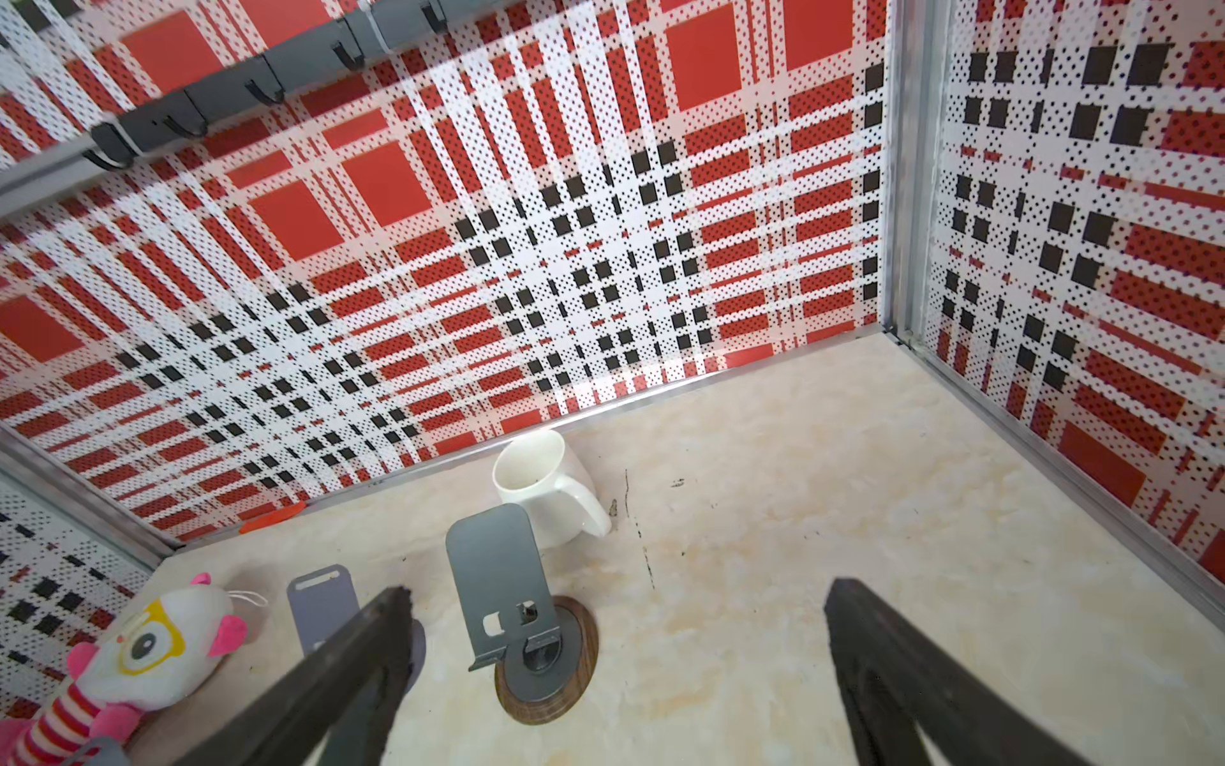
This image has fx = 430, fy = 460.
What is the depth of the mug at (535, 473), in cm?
43.8
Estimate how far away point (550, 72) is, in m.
0.432
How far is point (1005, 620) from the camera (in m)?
0.294
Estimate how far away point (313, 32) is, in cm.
36.1
